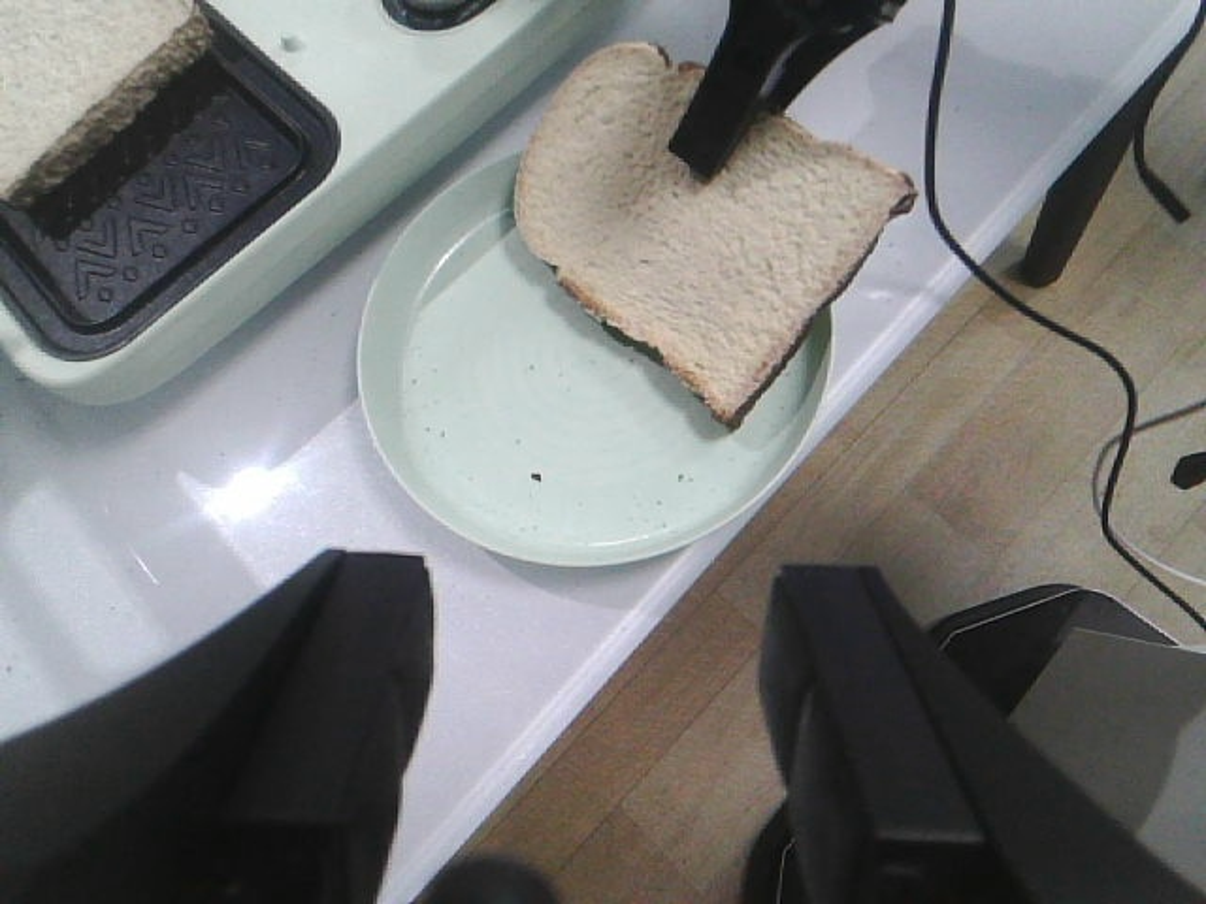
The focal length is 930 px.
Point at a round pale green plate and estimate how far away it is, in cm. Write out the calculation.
Pixel: (537, 434)
Edge pixels: (373, 290), (766, 485)
Span in the image = sqrt((766 - 373)^2 + (485 - 290)^2) = 439 px
Real span: about 17.4 cm
Depth = focal length * real span / span in the image = 930 * 17.4 / 439 = 36.9 cm
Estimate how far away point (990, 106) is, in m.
0.394
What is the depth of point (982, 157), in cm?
38.5
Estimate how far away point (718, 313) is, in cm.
34.4
